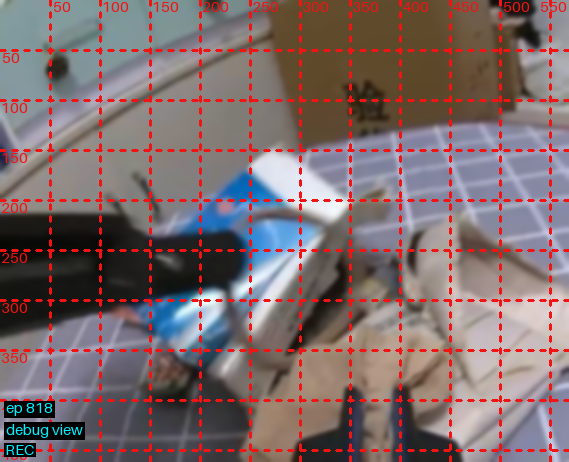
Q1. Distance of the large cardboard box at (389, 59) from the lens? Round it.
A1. 0.87 metres

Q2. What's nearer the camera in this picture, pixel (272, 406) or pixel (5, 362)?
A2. pixel (272, 406)

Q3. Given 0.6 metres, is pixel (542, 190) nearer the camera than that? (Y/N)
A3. Y

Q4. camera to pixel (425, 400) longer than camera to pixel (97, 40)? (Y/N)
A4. N

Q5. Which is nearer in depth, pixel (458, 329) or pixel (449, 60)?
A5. pixel (458, 329)

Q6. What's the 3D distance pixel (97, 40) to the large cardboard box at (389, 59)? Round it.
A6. 0.61 metres

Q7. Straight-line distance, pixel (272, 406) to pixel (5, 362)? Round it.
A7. 0.72 metres

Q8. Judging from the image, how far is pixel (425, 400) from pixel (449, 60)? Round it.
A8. 0.83 metres

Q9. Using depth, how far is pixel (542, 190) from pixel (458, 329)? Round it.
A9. 0.15 metres

